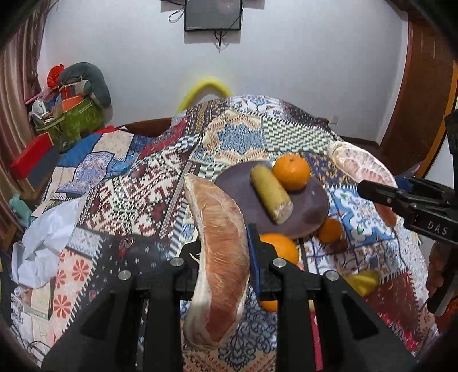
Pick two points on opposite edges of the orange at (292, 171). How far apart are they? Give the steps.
Actual size ~ 6.4 cm
Edges: (281, 156), (304, 186)
Apparent size = sqrt((304 - 281)**2 + (186 - 156)**2) = 38 px
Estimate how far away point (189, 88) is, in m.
1.225
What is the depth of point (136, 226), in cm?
21.5
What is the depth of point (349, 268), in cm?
18.1
